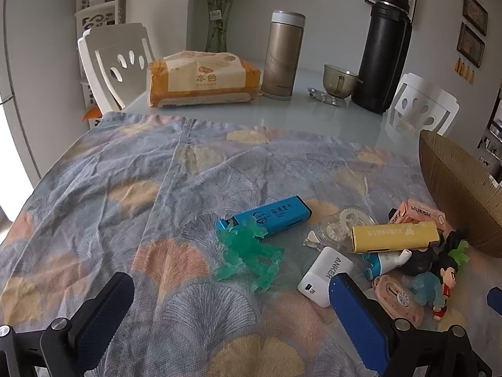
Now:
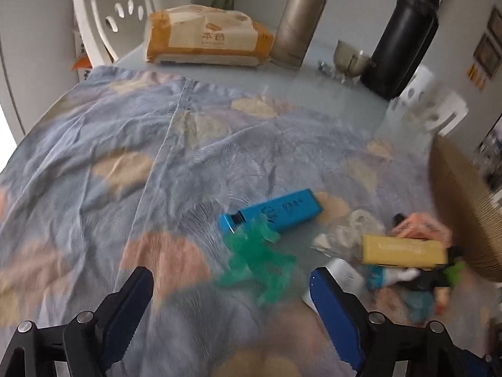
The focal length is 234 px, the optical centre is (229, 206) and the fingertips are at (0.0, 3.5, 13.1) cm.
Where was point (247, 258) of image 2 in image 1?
[239, 252]
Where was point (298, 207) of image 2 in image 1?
[288, 210]
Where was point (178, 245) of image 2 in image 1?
[182, 249]
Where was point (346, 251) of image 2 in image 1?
[337, 244]
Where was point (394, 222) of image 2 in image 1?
[389, 217]
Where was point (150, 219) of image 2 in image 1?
[157, 230]
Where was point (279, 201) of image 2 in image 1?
[269, 207]
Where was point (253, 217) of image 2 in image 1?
[244, 220]
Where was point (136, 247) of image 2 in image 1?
[145, 252]
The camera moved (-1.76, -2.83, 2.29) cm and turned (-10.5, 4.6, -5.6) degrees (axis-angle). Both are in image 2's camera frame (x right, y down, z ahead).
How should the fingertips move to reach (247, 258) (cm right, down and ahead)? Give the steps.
In image 1: (239, 252)
Lens distortion: small
Corrected for the turn = (239, 252) rotated by (10.5, -4.6, 5.6) degrees = (218, 208)
Parallax in y = 208 - 258 = -50 px
Pixels from centre = 208 - 206 = 2 px
Depth = (focal length · move down - pixels from centre · move ahead) / parallax = (234 · (-2.83) - 2 · 2.29) / (-50) = (-662.22 - 4.58) / (-50) = -666.8 / (-50) = 13.3 cm
Right of the camera = (x - centre x) · depth / focal length = (247 - 229) · 13.3 / 234 = 1.0 cm
Down from the camera = (y - centre y) · depth / focal length = (258 - 206) · 13.3 / 234 = 3.0 cm
Offset = (right, down, depth) - fingertips = (1.0, 3.0, 13.3) - (0.0, 3.5, 13.1) = (1.0, -0.5, 0.2) cm
Would closing now pinch that exact spot? yes
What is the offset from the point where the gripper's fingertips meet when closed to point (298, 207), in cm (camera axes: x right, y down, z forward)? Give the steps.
In image 1: (288, 210)
Lens distortion: small
Corrected for the turn = (288, 210) rotated by (10.5, -4.6, 5.6) degrees = (270, 172)
Parallax in y = 172 - 207 = -35 px
Pixels from centre = 172 - 206 = -34 px
Depth = (focal length · move down - pixels from centre · move ahead) / parallax = (234 · (-2.83) - (-34) · 2.29) / (-35) = (-662.22 - (-77.86)) / (-35) = -584.36 / (-35) = 16.7 cm
Right of the camera ≈ 5.1 cm
Down from the camera ≈ 0.0 cm
Offset = (right, down, depth) - fingertips = (5.1, 0.0, 16.7) - (0.0, 3.5, 13.1) = (5.1, -3.5, 3.6) cm
Would closing now pinch that exact spot? no
